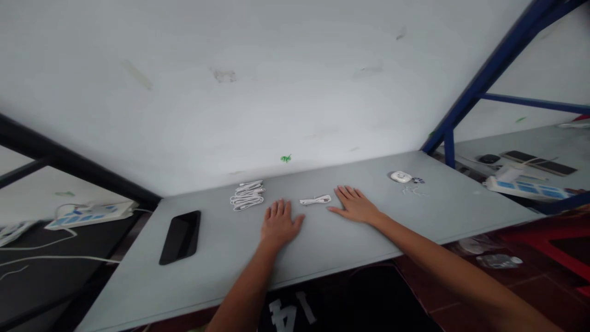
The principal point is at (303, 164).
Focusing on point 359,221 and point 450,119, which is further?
point 450,119

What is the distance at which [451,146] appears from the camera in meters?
0.560

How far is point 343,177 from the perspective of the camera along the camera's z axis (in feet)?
1.840

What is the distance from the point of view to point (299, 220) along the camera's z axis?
0.414 m

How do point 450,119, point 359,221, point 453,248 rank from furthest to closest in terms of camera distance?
point 453,248 > point 450,119 > point 359,221

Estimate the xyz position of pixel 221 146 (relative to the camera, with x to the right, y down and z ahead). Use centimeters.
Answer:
(-31.6, -9.3, 56.8)

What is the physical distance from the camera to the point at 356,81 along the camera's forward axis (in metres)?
0.564

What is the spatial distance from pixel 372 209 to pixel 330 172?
240 mm

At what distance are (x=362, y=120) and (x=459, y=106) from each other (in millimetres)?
294

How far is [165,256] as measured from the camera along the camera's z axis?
387 millimetres

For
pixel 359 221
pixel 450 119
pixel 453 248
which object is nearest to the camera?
pixel 359 221

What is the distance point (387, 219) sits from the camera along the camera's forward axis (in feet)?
1.197

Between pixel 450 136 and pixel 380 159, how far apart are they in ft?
0.840

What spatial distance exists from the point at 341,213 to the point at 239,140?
1.621ft

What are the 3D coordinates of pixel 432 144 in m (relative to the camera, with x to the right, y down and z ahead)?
(0.534, -0.108, 0.610)

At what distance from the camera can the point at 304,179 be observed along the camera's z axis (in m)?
0.573

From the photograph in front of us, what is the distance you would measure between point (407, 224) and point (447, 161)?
39.5 cm

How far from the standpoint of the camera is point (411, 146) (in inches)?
24.98

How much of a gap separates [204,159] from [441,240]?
846mm

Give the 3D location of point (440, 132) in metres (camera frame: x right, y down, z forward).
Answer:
(0.529, -0.162, 0.568)

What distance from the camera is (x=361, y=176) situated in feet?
1.825
